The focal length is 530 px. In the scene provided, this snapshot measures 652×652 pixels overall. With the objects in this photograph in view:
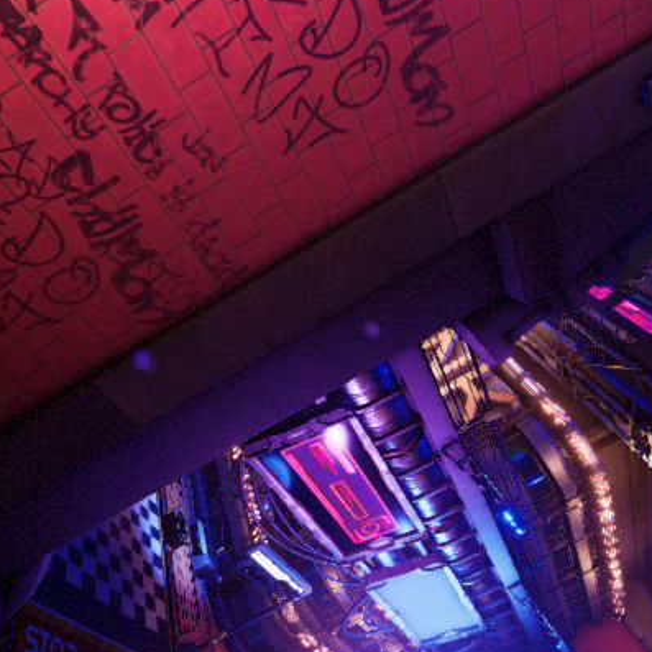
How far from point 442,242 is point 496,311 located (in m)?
4.85

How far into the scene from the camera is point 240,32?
21.3ft

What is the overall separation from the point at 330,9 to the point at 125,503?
10202 millimetres

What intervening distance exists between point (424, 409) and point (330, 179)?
27.5 ft

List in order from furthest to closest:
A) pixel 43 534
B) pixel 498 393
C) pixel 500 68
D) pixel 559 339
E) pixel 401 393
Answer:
pixel 498 393 > pixel 559 339 > pixel 401 393 > pixel 43 534 > pixel 500 68

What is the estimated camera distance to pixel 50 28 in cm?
577

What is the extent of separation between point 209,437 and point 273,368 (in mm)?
2142

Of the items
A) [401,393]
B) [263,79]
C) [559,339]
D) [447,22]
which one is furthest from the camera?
[559,339]

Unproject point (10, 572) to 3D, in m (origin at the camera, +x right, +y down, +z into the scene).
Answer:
(-7.29, 5.70, 11.25)

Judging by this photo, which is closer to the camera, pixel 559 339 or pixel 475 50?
pixel 475 50

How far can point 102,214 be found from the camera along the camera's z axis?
7.02 m

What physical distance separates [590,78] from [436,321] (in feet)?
16.2

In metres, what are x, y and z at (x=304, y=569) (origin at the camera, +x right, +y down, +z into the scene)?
(-1.38, 14.40, 30.53)

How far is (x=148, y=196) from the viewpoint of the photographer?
711cm

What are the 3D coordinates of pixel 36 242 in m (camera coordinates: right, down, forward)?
(-4.00, -1.14, 6.90)

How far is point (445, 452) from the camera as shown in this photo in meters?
15.5

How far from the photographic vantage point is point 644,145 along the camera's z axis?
11.0 metres

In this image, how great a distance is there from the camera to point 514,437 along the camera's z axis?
31046 millimetres

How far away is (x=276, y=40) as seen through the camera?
667 cm

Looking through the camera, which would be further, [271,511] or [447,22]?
[271,511]

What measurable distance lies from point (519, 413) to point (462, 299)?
22.2m

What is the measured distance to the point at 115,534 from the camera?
2524 centimetres
